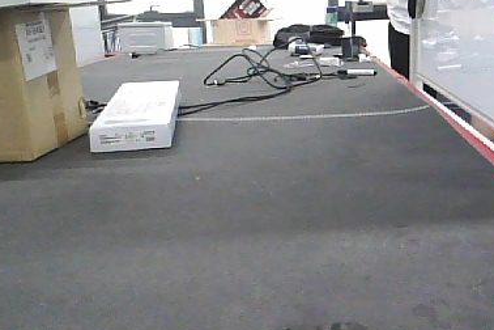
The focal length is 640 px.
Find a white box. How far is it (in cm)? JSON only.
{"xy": [139, 117], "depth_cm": 122.4}
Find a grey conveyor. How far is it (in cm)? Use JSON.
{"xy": [128, 284], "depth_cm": 62.9}
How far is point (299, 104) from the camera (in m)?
1.592
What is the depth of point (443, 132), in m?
1.201
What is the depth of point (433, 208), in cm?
81.0
